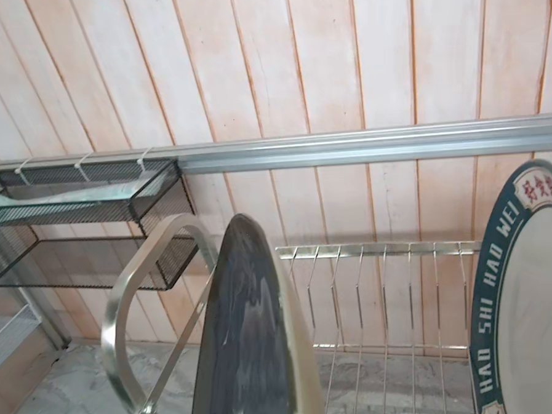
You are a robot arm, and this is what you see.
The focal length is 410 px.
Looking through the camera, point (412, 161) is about 54.0 centimeters away.
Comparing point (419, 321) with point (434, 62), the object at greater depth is point (419, 321).
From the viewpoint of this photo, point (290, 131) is 57.4 centimeters away.
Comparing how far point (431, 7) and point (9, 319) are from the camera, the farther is point (9, 319).
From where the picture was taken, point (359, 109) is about 52.9 centimeters away.
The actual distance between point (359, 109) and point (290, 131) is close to 10.0 centimeters.
